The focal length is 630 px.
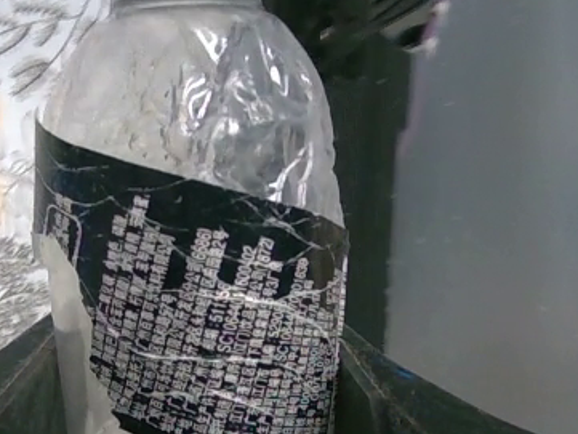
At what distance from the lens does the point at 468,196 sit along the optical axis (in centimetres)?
46.3

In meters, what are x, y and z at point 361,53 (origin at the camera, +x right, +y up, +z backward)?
(0.046, 0.107, -0.426)

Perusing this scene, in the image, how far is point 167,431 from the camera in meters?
0.09

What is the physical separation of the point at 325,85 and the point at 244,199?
32.0cm

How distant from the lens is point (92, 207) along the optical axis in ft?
0.29

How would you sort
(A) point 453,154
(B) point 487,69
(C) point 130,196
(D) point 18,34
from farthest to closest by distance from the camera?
(B) point 487,69, (A) point 453,154, (D) point 18,34, (C) point 130,196

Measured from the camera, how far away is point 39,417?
9.7 cm

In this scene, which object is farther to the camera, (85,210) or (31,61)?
(31,61)

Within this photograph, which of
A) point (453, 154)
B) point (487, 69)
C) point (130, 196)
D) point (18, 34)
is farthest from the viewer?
point (487, 69)

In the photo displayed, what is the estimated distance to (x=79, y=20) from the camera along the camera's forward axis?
0.978 ft

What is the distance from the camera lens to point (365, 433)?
0.10 m

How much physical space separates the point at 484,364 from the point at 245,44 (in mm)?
379

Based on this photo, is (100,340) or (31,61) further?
(31,61)

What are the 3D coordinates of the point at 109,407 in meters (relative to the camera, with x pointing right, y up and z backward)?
(-0.027, -0.029, -0.092)

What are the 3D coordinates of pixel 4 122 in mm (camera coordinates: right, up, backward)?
(-124, 41, -261)

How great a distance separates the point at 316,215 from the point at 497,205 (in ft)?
1.36

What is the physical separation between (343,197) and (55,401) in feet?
0.95

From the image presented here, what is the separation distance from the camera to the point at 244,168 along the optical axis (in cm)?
8.9

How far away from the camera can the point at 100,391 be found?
3.64 inches

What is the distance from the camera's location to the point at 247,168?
90 millimetres

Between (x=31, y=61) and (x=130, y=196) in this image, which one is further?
(x=31, y=61)
